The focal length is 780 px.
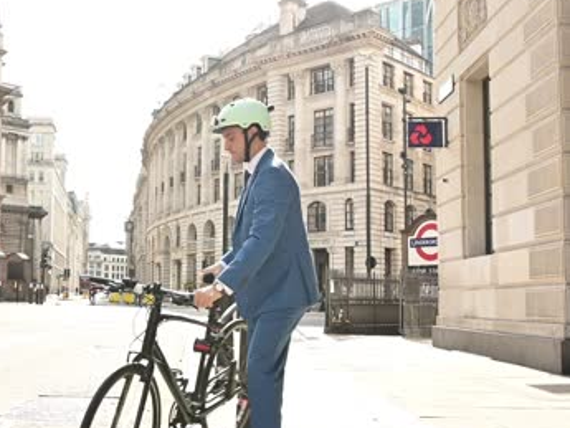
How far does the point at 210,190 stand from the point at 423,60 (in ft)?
62.3

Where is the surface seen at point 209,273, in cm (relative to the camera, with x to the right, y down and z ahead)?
(-43, 33, 428)

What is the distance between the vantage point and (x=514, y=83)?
38.1 ft

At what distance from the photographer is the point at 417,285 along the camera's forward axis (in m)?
18.2

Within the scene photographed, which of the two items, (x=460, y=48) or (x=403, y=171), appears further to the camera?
(x=403, y=171)

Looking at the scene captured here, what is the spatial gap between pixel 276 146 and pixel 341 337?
3800 centimetres

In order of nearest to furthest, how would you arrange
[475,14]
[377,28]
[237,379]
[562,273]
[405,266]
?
[237,379] < [562,273] < [475,14] < [405,266] < [377,28]

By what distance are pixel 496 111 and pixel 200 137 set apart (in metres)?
53.6

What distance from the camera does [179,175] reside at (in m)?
69.0

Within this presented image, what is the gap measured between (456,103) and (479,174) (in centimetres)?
137

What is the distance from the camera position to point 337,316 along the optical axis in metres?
20.2

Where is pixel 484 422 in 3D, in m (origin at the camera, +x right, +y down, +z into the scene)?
(1.54, 1.62, 6.24)

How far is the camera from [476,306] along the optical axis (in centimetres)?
1291

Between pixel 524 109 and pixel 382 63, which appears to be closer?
pixel 524 109

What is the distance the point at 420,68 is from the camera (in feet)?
187

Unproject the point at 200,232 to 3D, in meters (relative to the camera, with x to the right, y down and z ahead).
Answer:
(-6.96, 1.50, 63.17)

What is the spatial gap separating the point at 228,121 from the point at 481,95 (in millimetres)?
10759

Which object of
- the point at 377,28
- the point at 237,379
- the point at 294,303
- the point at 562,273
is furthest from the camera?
the point at 377,28

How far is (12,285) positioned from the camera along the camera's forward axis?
5343 centimetres

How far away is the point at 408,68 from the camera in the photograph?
5547cm

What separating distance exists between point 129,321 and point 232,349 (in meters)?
21.2

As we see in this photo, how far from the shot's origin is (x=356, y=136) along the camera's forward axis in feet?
170
